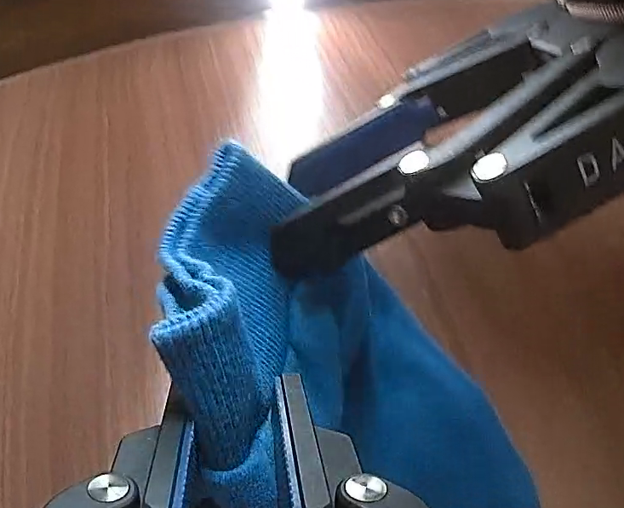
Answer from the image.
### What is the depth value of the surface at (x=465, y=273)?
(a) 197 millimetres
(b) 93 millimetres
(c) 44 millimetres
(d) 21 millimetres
(a) 197 millimetres

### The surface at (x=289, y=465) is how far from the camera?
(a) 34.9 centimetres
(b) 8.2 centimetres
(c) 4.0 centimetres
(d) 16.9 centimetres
(b) 8.2 centimetres

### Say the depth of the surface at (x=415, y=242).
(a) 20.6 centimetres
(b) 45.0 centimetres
(a) 20.6 centimetres

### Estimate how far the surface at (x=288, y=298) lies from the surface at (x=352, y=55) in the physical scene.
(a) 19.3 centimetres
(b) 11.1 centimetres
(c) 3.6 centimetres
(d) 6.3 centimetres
(a) 19.3 centimetres

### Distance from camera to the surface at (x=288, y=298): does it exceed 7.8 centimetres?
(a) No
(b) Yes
(b) Yes

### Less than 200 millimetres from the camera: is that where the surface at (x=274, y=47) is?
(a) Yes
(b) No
(b) No

